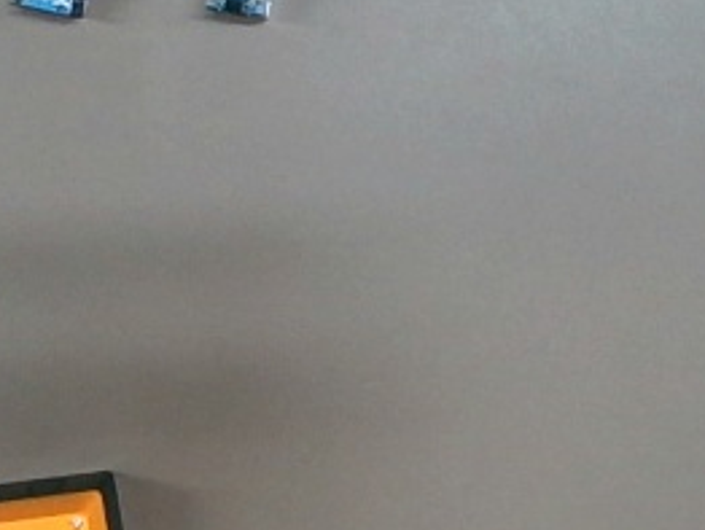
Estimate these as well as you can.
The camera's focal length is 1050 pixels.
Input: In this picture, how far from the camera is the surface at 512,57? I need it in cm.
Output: 57.0 cm or so.
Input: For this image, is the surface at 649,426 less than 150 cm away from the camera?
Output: Yes
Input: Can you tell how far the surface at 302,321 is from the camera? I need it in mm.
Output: The camera is 596 mm from the surface at 302,321.
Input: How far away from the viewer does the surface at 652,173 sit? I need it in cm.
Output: 58.0 cm.
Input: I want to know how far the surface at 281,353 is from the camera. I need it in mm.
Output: The depth is 599 mm.
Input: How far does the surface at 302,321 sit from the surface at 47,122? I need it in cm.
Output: Around 18.1 cm.
